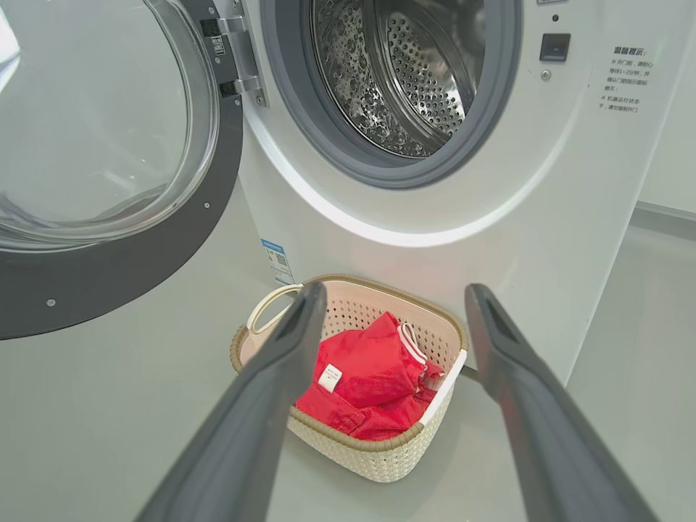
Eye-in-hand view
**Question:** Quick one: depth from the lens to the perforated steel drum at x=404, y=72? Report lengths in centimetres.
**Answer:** 45.2 cm

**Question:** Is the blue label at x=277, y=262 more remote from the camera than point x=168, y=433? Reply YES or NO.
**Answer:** YES

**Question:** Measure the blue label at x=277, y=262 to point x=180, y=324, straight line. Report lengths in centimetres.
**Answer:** 27.2 cm

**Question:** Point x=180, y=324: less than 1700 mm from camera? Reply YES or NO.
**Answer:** YES

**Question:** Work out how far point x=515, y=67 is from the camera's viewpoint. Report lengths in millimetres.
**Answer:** 336 mm

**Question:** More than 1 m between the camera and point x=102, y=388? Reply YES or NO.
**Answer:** NO

